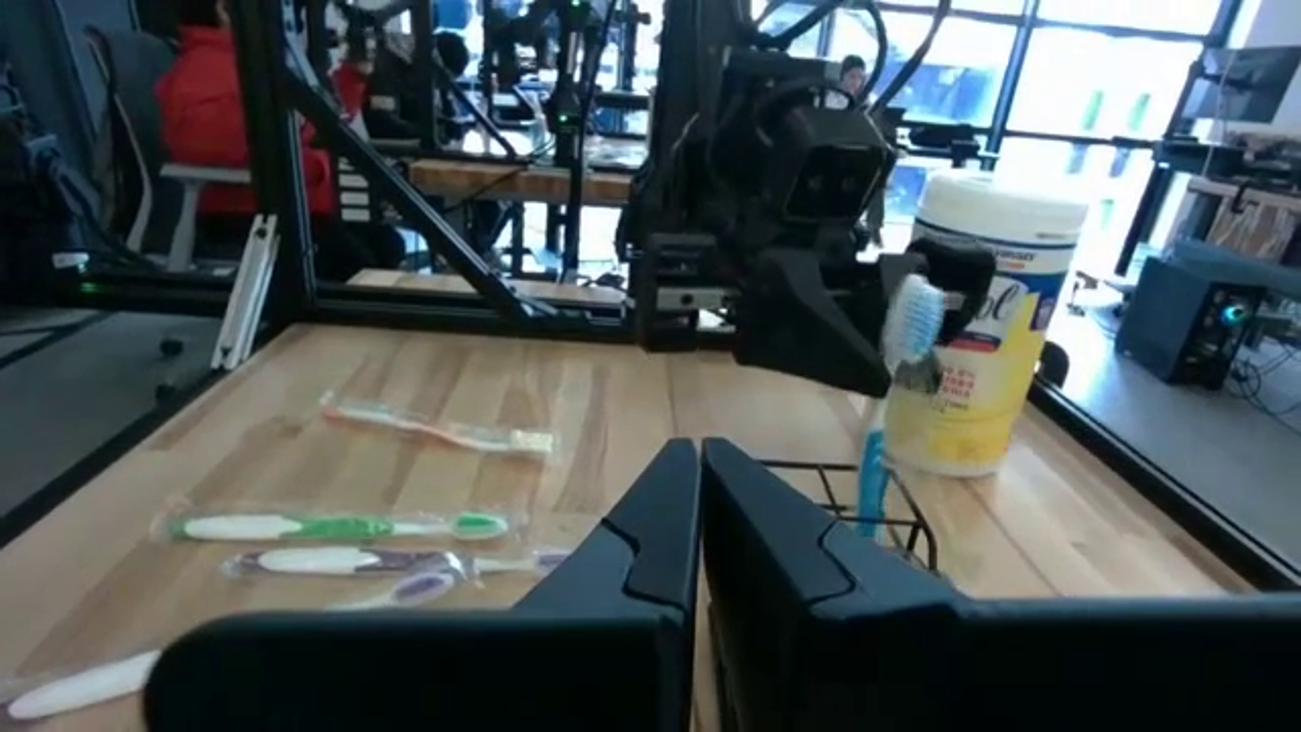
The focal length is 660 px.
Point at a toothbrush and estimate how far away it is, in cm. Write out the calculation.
Location: (240, 527)
Opposite edges: (173, 526), (507, 526)
Size in pixels = 507 - 173 = 334 px
Physical size ≈ 18.6 cm
Distance = focal length · physical size / size in pixels = 660 · 18.6 / 334 = 36.8 cm
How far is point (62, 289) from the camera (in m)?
0.64
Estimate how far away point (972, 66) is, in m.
4.25
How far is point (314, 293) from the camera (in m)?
0.66
